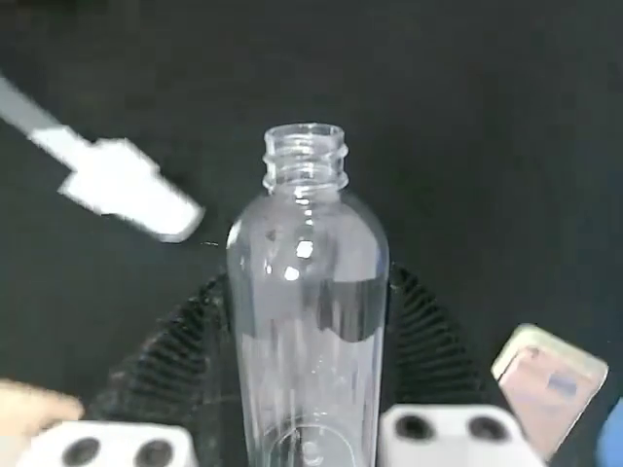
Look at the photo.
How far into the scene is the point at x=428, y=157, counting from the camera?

8.1 inches

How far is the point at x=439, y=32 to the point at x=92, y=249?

6.8 inches

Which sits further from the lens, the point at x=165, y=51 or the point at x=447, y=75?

the point at x=447, y=75

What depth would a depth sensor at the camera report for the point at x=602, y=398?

10.8 inches

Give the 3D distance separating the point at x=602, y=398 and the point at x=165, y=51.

12.2 inches

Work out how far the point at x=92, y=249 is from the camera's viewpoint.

6.9 inches

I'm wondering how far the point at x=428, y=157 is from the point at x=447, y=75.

1.5 inches

